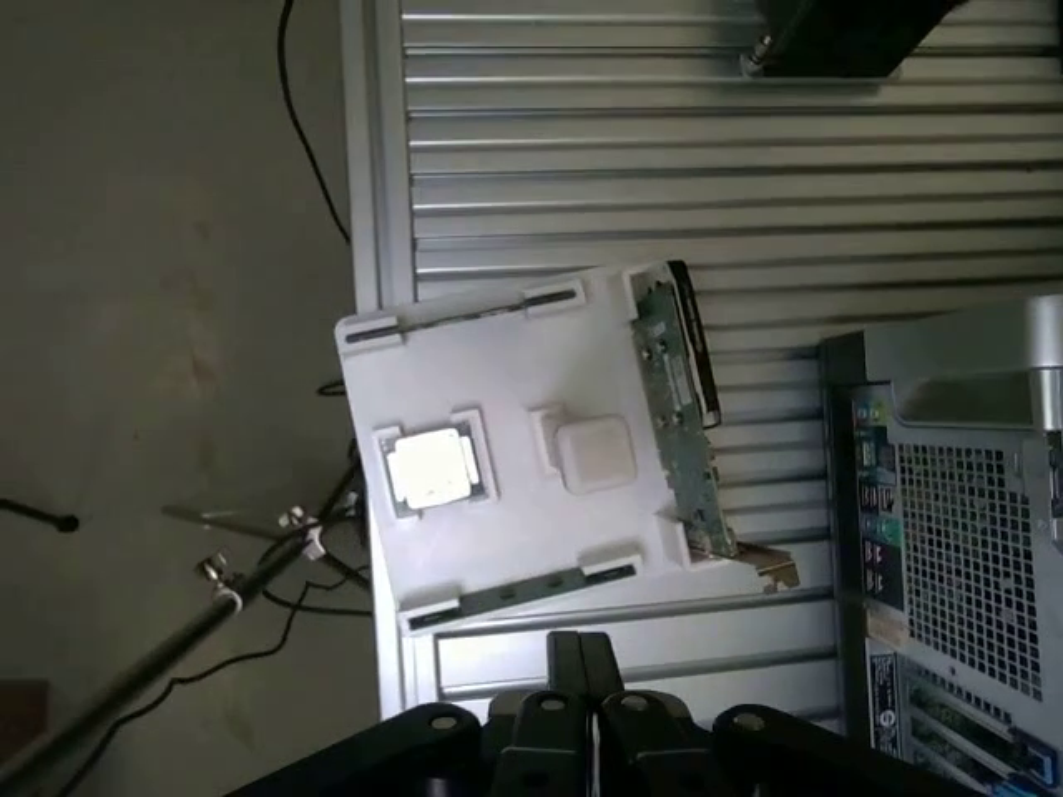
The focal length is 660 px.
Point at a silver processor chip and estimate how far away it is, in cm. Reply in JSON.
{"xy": [435, 469], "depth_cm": 38.1}
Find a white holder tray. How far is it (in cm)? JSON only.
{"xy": [500, 372], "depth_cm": 39.8}
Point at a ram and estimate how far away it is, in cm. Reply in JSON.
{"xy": [545, 588], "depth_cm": 38.6}
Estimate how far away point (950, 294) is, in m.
0.437
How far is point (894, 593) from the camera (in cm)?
38.1
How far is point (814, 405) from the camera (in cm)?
42.7
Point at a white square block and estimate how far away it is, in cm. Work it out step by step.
Pixel: (593, 452)
Endpoints: (588, 418), (603, 488)
Span in pixels = √((603 - 588)² + (488 - 418)²) = 72 px
True span ≈ 2.8 cm
Distance from the camera = focal length · true span / span in pixels = 660 · 2.8 / 72 = 25.7 cm
